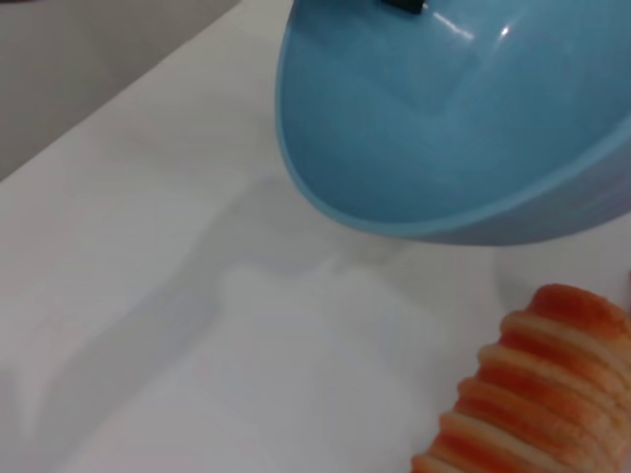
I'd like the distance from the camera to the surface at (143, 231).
438 mm
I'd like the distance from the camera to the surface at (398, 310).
310 mm
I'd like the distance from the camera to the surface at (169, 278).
392 mm
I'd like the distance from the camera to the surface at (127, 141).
537 mm
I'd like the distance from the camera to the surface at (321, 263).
352 mm
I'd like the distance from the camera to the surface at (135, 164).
506 mm
